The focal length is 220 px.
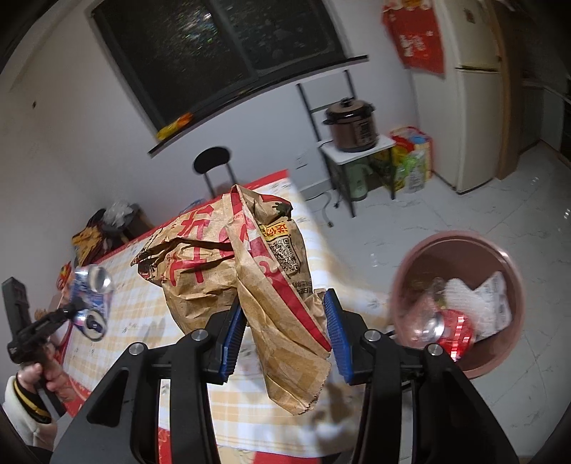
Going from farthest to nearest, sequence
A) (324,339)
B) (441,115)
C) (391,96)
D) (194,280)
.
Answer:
1. (391,96)
2. (441,115)
3. (194,280)
4. (324,339)

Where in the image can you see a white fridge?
(474, 96)

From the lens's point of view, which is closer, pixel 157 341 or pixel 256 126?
pixel 157 341

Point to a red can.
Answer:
[453, 330]

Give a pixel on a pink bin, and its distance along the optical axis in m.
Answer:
(404, 278), 0.315 m

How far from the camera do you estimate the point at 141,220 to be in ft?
4.564

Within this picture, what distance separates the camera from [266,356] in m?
0.095

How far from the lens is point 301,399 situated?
90 mm

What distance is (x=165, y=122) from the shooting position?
3.867ft

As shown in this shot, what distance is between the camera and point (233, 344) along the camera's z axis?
8.4 centimetres

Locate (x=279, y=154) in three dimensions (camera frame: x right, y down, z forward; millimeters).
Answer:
(-35, -569, 1425)

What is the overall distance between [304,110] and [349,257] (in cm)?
96.0

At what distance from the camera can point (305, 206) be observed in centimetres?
46.7

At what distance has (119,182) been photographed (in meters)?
1.258

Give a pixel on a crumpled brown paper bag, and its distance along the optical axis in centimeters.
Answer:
(249,264), 10.4 centimeters

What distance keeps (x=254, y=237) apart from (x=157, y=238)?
82 millimetres

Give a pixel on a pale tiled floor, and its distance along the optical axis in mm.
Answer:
(464,214), 1037 mm

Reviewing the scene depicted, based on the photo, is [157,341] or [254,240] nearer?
[254,240]

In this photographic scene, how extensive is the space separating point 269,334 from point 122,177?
1710 millimetres

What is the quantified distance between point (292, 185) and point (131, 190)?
1407mm

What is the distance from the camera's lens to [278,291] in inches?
3.93

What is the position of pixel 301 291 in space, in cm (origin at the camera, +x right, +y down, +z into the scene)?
(0.9, 2.7, 11.0)

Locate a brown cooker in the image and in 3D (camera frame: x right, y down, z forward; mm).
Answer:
(351, 122), at (337, -578, 963)
